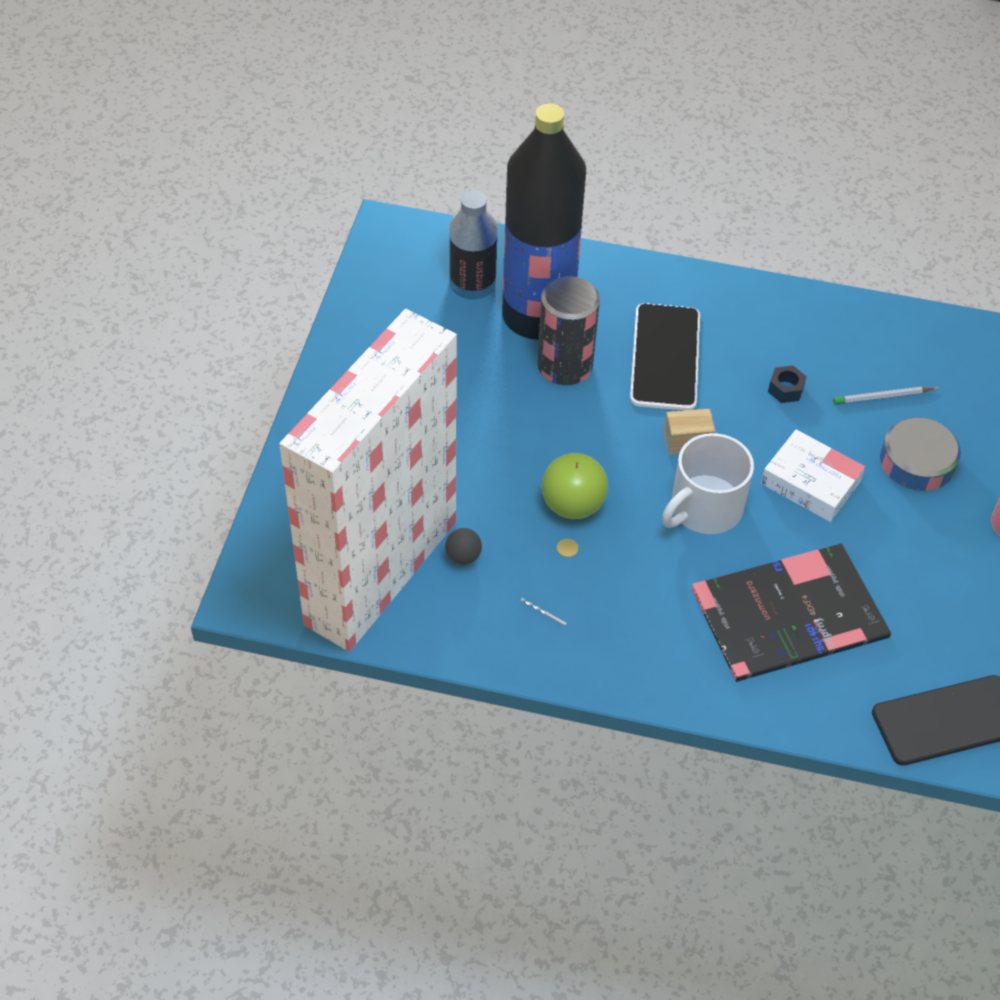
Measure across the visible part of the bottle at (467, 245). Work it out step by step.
Physical size ~ 5.6 cm
Edges: (449, 245), (496, 245)
Size in pixels = 496 - 449 = 47 px
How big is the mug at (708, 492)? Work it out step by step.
Physical size ~ 11.0 cm
Edges: (698, 531), (724, 435)
Size in pixels = sqrt((724 - 698)**2 + (531 - 435)**2) = 99 px
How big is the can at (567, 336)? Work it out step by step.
Physical size ~ 13.1 cm
Edges: (565, 385), (571, 277)
Size in pixels = sqrt((571 - 565)**2 + (385 - 277)**2) = 108 px
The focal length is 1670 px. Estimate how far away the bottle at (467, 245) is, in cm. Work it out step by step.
Distance from the camera = focal length * physical size / size in pixels = 1670 * 5.6 / 47 = 199.0 cm
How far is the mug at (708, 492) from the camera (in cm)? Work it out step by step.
Distance from the camera = focal length * physical size / size in pixels = 1670 * 11.0 / 99 = 185.6 cm
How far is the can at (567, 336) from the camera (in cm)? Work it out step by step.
Distance from the camera = focal length * physical size / size in pixels = 1670 * 13.1 / 108 = 202.6 cm
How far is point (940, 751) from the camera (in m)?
1.674
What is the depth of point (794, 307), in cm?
204.3
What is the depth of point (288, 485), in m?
1.554
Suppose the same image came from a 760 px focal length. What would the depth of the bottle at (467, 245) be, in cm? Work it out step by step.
Distance from the camera = focal length * physical size / size in pixels = 760 * 5.6 / 47 = 90.6 cm
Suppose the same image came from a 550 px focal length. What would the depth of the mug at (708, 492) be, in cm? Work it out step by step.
Distance from the camera = focal length * physical size / size in pixels = 550 * 11.0 / 99 = 61.1 cm
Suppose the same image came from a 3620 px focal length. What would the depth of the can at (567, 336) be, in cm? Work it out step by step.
Distance from the camera = focal length * physical size / size in pixels = 3620 * 13.1 / 108 = 439.1 cm
